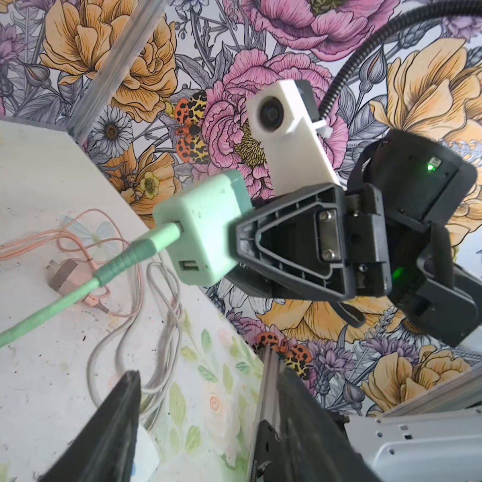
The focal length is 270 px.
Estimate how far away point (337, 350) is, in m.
0.65
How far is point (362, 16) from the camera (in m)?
0.52
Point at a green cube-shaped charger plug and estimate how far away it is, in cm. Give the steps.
Position in the image: (210, 205)
Edge pixels: (193, 185), (228, 271)
Size in pixels = √((228 − 193)² + (271 − 185)²) = 93 px
True size ≈ 4.1 cm
Depth = focal length × true size ÷ size in pixels = 270 × 4.1 ÷ 93 = 11.9 cm
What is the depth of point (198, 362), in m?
0.47
